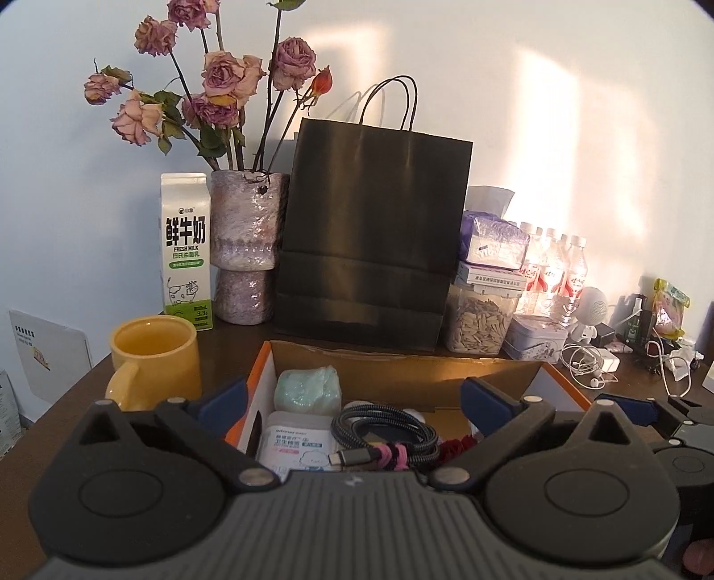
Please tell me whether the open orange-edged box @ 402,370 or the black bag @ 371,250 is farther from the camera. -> That would be the black bag.
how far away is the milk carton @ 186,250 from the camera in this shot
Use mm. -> About 417mm.
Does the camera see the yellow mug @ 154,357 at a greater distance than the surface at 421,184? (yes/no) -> no
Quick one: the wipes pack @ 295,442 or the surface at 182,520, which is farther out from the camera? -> I think the wipes pack @ 295,442.
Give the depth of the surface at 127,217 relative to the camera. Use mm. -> Its depth is about 559mm.
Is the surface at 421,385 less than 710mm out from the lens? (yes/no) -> yes
